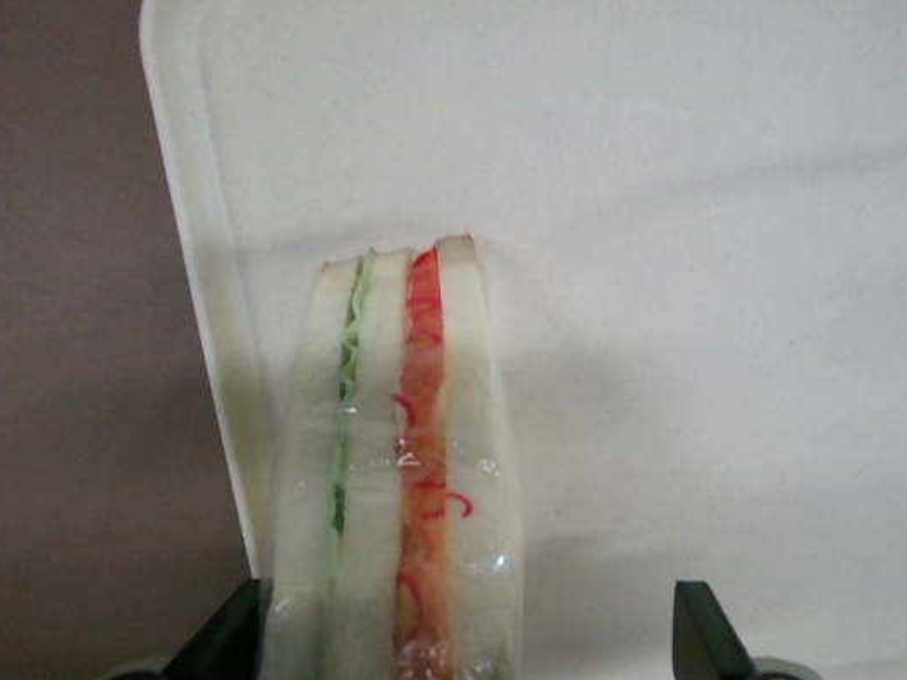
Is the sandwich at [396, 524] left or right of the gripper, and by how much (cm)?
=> left 1.8 cm
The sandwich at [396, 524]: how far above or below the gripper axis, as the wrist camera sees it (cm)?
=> up 2.3 cm
